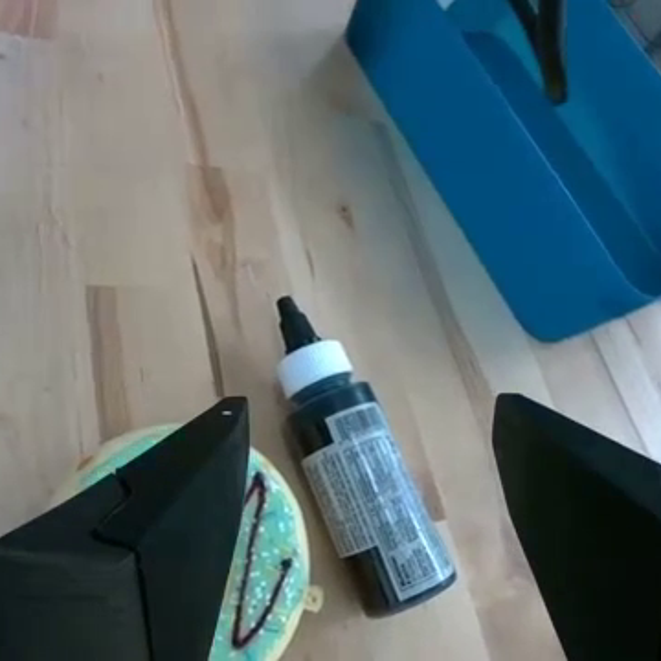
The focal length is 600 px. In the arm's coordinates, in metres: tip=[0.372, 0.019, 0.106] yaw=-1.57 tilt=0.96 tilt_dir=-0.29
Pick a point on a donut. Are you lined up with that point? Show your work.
Donut: pixel (265, 599)
Where the gripper would land if it went straight down: (229, 548)
Gap right in the picture ≈ 0.006 m
Gap up in the picture ≈ -0.019 m
Picture right, in the arm's axes = (cos(yaw), sin(yaw)) = (cos(-1.57), sin(-1.57)) = (0.001, -1.000)
Picture up, in the arm's axes = (-sin(yaw), cos(yaw)) = (1.000, 0.001)
Move = gap right × picture right + gap up × picture up = 0.006 × (0.001, -1.000) + (-0.019) × (1.000, 0.001) = (-0.019, -0.006) m
Target = tip + move = (0.372, 0.019) + (-0.019, -0.006) = (0.353, 0.013) m
Length of the move = √((-0.019)² + (-0.006)²) = 0.01992 m
Lined up (within 0.02 m)? 0.01992 < 0.02, so yes
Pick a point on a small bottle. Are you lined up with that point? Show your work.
Small bottle: pixel (388, 540)
Where the gripper would land if it went straight down: (229, 548)
Gap right in the picture ≈ 0.046 m
Gap up in the picture ≈ 0.001 m
Picture right, in the arm's axes = (cos(yaw), sin(yaw)) = (cos(-1.57), sin(-1.57)) = (0.001, -1.000)
Picture up, in the arm's axes = (-sin(yaw), cos(yaw)) = (1.000, 0.001)
Move = gap right × picture right + gap up × picture up = 0.046 × (0.001, -1.000) + 0.001 × (1.000, 0.001) = (0.001, -0.046) m
Target = tip + move = (0.372, 0.019) + (0.001, -0.046) = (0.373, -0.027) m
Length of the move = √(0.001² + (-0.046)²) = 0.046 m
Lined up (within 0.02 m)? 0.046 ≥ 0.02, so no
